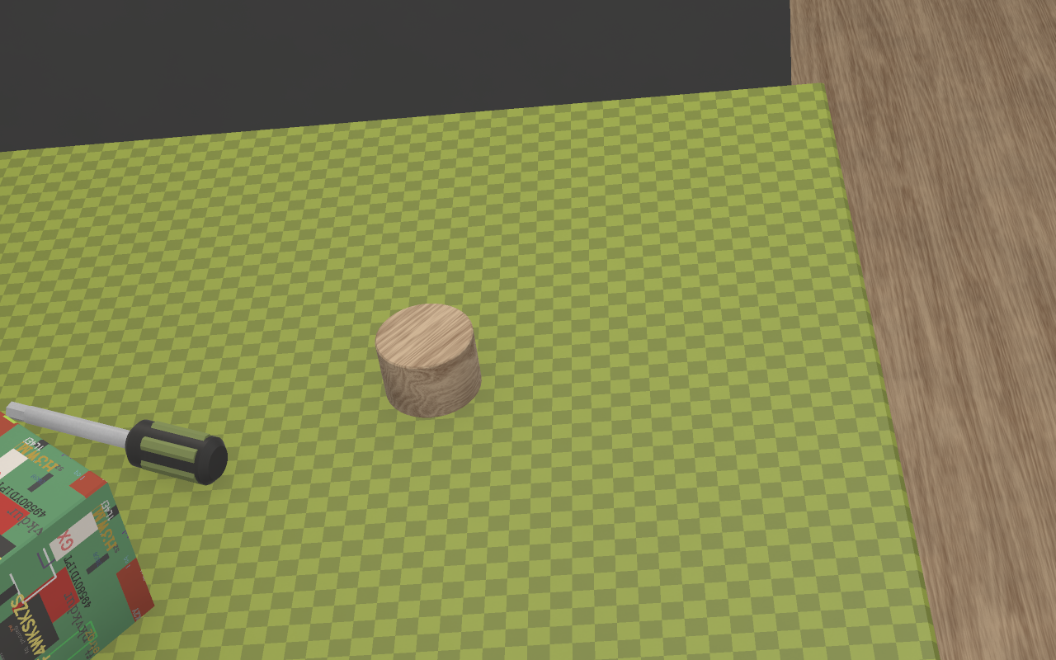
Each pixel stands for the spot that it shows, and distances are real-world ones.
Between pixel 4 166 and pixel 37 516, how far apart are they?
0.350 m

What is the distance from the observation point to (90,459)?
73.9cm

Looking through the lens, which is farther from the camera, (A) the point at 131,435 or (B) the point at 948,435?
(B) the point at 948,435

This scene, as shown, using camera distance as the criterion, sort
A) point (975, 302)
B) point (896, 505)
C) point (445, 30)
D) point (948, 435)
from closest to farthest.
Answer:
point (896, 505), point (445, 30), point (948, 435), point (975, 302)

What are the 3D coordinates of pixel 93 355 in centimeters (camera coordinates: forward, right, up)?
(79.0, -19.5, -1.2)

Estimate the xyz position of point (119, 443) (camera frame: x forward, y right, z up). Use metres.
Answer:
(0.727, -0.169, -0.047)

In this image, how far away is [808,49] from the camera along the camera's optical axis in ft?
8.012

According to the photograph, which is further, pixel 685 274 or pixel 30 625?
pixel 685 274

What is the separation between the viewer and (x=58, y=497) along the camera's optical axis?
62.3cm

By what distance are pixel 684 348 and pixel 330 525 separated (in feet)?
0.556

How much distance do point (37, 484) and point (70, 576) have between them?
0.035 m

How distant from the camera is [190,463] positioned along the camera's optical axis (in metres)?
0.706

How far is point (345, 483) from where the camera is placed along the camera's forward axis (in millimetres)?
711

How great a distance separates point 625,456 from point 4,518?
0.239 meters

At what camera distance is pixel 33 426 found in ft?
2.490

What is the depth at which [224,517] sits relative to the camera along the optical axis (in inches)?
27.71

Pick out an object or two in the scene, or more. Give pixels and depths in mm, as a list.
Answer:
- screwdriver (142, 443): 714 mm

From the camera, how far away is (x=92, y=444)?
0.746m
